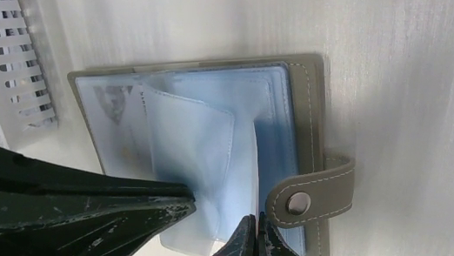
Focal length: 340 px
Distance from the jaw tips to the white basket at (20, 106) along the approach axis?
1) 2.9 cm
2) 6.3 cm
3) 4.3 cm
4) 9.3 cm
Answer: 4
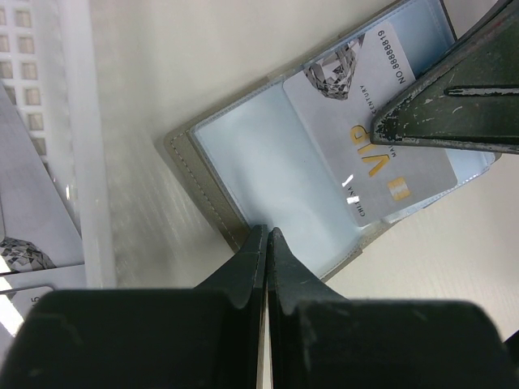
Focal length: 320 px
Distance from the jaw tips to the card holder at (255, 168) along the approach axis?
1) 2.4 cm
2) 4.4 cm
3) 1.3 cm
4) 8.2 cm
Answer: 1
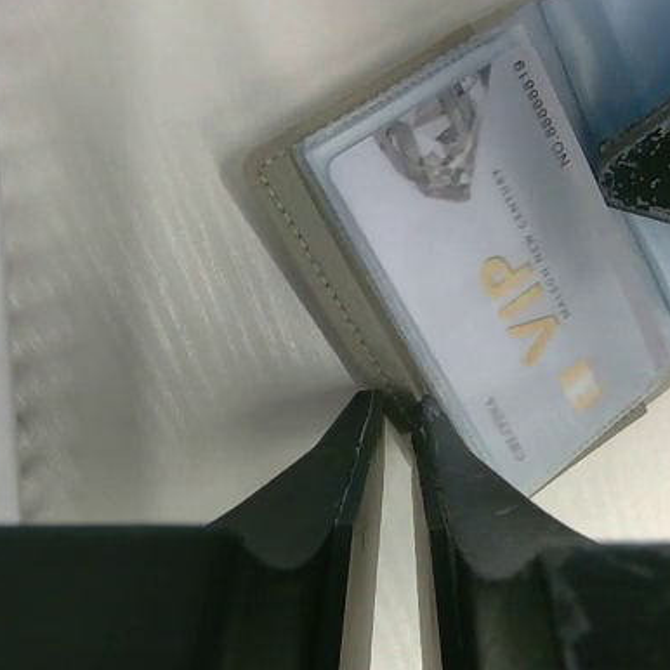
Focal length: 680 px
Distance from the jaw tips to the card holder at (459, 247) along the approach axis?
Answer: 2.5 cm
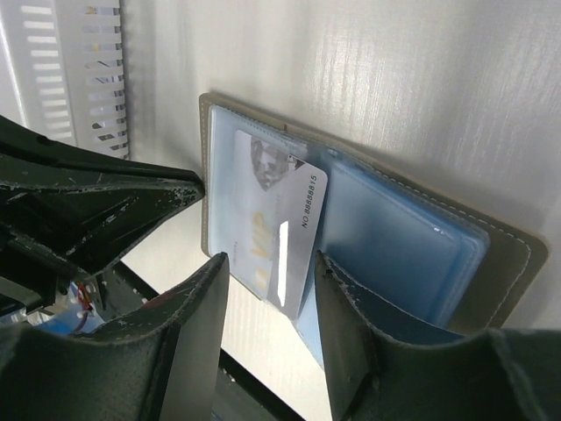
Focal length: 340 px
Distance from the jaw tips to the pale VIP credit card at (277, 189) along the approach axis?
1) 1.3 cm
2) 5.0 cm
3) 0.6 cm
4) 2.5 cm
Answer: 4
